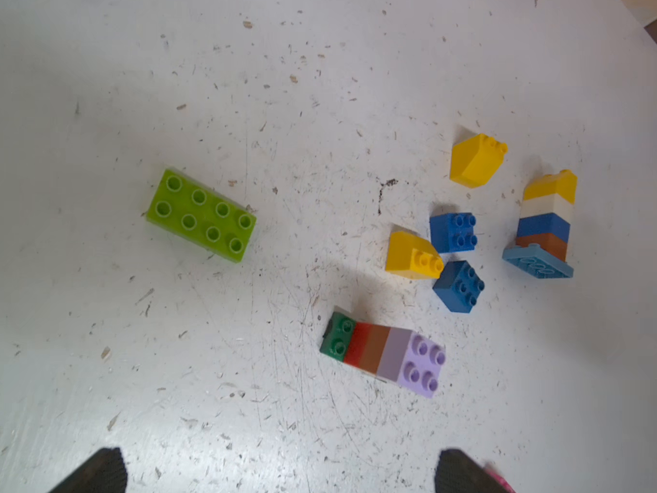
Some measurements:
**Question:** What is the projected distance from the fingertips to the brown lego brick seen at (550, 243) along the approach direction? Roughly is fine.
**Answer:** 9 in.

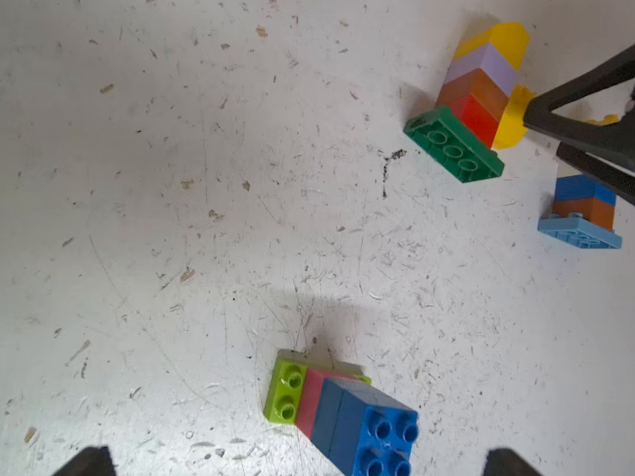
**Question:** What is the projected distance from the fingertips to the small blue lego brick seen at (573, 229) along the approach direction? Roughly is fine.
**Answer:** 8 in.

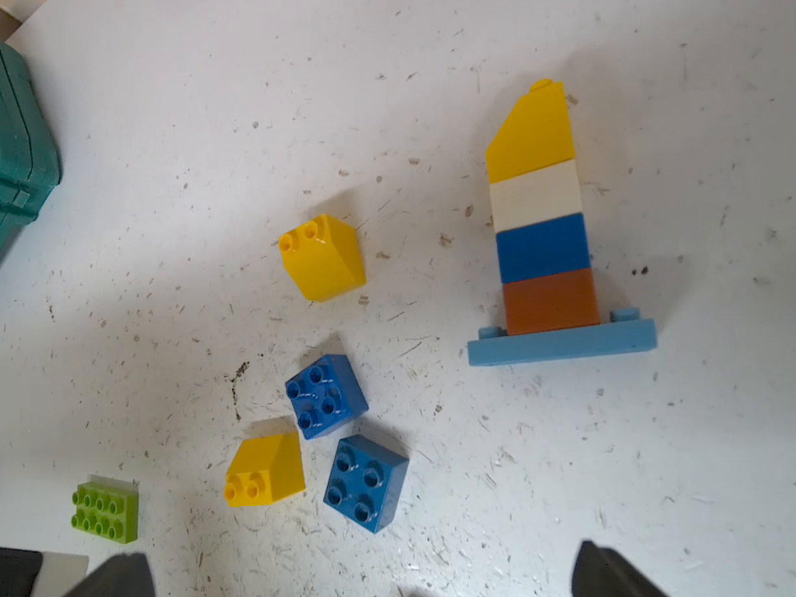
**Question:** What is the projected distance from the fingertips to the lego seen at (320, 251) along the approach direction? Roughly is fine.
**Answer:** 6 in.

